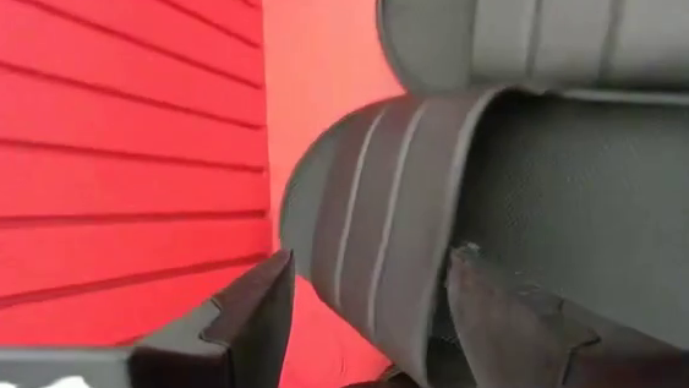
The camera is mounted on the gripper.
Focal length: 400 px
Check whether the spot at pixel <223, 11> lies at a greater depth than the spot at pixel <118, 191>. yes
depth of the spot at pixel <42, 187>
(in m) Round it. Its depth is about 0.16 m.
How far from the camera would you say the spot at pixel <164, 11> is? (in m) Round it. I'd say 0.23 m.
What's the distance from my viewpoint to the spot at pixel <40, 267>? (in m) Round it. Somewhere near 0.15 m.
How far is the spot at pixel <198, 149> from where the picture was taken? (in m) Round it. It's about 0.23 m away.
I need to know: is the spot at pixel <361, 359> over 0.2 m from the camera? yes
